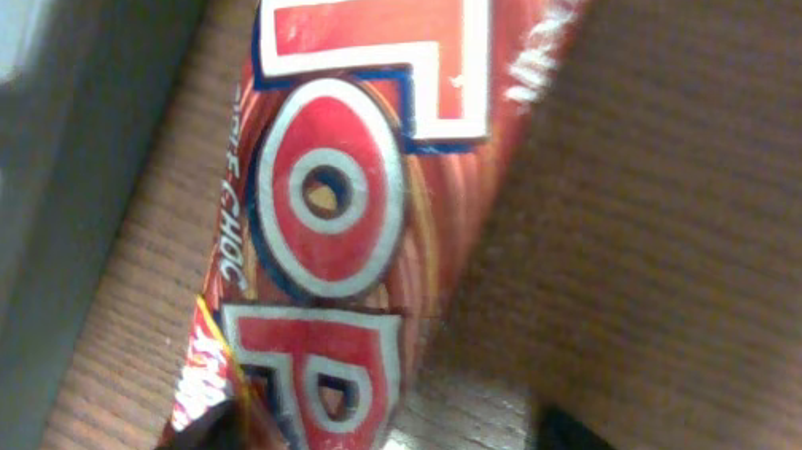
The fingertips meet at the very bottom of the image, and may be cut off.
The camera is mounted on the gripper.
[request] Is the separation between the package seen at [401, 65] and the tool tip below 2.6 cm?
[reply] no
